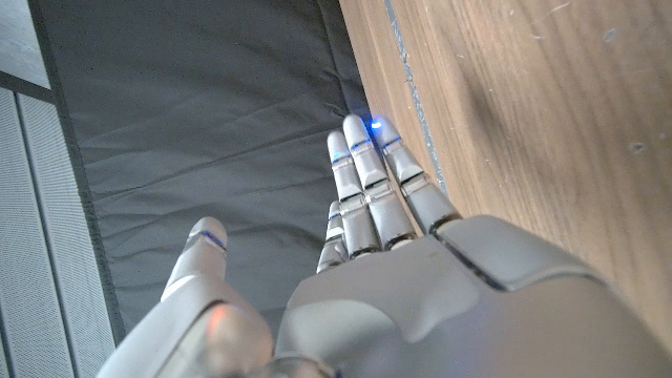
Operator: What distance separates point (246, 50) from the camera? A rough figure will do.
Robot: 62cm.
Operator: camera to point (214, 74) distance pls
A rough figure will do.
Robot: 63cm.
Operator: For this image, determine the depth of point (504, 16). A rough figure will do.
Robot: 15cm.
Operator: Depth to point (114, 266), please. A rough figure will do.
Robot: 66cm.
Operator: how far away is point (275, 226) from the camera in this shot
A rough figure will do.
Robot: 61cm.
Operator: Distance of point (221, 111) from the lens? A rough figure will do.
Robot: 63cm.
